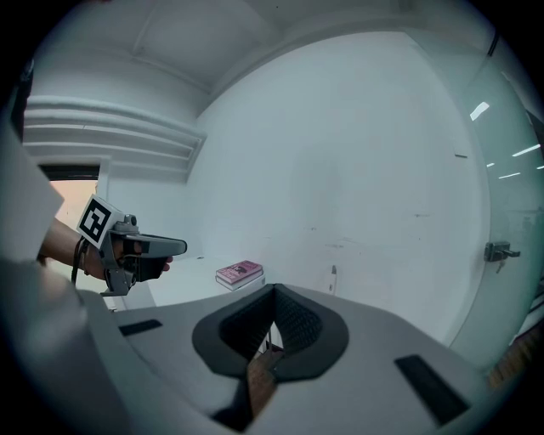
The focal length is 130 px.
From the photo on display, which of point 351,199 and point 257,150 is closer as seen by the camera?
point 351,199

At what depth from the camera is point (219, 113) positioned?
1.067 metres

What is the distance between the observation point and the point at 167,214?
1332 mm

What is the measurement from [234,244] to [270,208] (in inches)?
17.25

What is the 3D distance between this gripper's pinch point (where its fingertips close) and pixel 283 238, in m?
0.627

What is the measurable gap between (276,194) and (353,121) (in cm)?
56.3

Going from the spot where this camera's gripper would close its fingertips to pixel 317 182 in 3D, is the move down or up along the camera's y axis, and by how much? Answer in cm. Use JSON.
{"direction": "up", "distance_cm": 24.0}

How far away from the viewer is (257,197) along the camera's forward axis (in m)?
0.817

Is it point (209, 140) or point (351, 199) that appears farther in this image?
point (209, 140)

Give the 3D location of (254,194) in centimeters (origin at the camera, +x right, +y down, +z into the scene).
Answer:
(-12.3, -16.3, 83.1)

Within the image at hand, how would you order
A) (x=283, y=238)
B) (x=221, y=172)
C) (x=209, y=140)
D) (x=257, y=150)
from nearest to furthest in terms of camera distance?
(x=283, y=238) < (x=257, y=150) < (x=221, y=172) < (x=209, y=140)

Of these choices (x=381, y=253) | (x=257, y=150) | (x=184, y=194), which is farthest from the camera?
(x=184, y=194)

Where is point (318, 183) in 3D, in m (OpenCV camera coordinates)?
(0.224, -0.178, 0.605)

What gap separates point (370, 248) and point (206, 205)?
1.330 metres

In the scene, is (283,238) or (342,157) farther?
(283,238)

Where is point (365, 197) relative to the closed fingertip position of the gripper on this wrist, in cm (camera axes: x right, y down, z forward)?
(41.3, -15.1, 38.6)

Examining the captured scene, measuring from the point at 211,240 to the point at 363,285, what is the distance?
123.1cm

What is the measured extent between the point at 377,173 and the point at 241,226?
861 mm

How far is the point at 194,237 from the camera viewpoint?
54.46 inches

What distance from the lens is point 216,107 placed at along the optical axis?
1.109 metres

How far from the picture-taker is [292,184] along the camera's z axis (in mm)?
681

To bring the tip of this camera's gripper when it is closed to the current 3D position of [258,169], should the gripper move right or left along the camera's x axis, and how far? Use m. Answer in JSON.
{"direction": "left", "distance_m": 0.087}

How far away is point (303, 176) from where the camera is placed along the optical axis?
25.34 inches

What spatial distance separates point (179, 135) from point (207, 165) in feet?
1.928

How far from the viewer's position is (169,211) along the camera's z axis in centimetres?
134.9

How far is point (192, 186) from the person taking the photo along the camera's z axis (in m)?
1.372

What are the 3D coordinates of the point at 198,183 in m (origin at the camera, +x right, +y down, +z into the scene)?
(-0.828, -0.397, 1.280)
